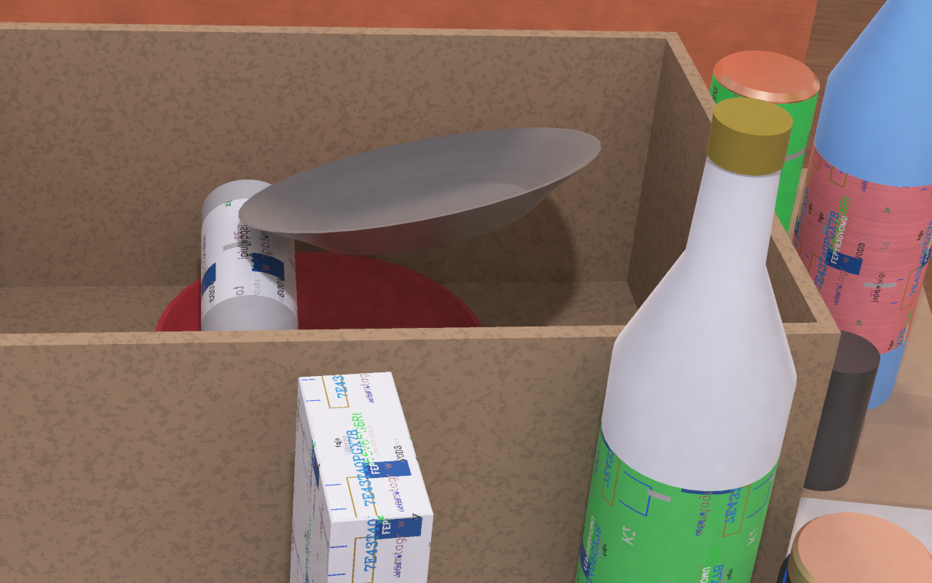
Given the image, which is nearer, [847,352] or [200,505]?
[200,505]

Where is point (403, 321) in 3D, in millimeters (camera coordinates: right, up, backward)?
(-36, -17, -1028)

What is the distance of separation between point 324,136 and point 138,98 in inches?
4.22

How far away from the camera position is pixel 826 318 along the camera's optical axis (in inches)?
31.25

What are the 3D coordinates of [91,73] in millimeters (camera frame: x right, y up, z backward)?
(-206, 120, -982)

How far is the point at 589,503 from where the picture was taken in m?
0.774

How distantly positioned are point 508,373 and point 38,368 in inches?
7.77

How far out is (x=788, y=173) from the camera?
1116mm

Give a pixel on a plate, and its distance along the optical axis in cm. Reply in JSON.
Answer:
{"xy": [421, 190], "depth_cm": 97.9}

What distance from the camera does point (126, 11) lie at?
1.507m

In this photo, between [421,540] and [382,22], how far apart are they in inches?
35.87

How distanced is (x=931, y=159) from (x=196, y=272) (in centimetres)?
42.8

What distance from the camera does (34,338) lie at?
0.731 metres

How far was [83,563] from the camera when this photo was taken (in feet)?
2.612

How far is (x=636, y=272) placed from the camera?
109.2 centimetres

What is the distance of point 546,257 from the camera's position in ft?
3.593

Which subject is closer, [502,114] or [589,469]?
[589,469]

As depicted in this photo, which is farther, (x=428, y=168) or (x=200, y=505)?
(x=428, y=168)
